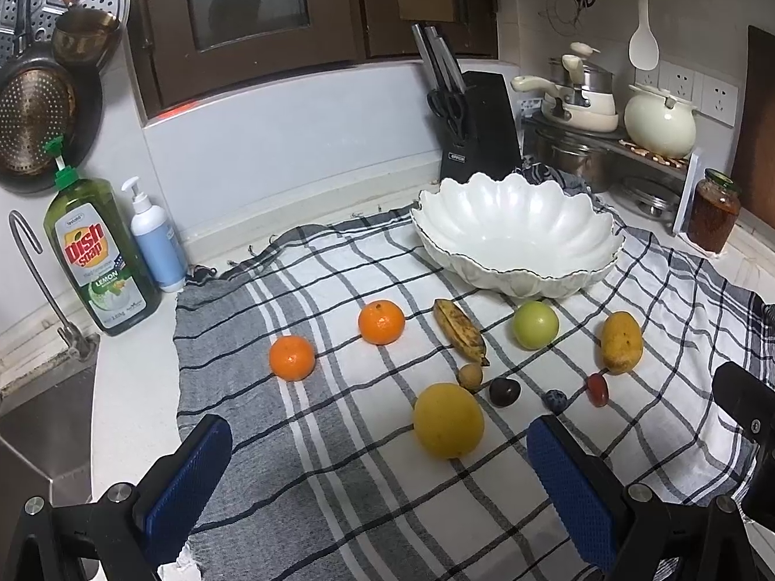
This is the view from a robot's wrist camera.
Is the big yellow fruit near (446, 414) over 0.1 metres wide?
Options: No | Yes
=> No
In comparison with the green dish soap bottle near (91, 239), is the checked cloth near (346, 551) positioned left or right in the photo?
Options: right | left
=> right
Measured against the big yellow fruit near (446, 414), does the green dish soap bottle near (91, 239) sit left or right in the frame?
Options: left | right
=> left
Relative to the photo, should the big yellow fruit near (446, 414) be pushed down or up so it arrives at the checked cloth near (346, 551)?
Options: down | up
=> down
